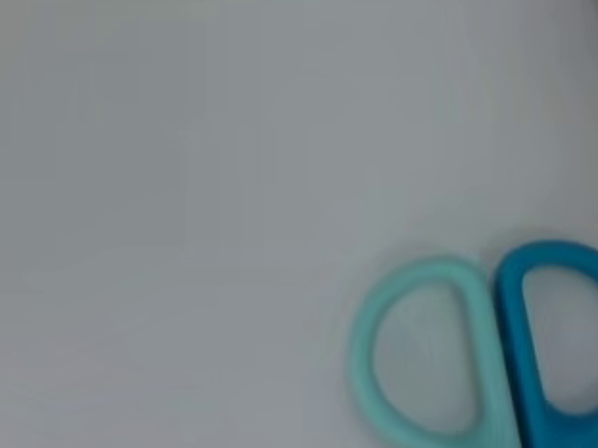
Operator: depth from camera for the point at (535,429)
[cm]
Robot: 18.8 cm.
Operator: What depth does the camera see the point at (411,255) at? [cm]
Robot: 20.3 cm.
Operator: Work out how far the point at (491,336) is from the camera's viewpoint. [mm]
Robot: 194 mm.
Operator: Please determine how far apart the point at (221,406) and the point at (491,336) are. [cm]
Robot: 4.7 cm.
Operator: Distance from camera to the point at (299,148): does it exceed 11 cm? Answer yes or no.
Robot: Yes.
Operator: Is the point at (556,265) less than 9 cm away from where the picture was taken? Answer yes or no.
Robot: No.
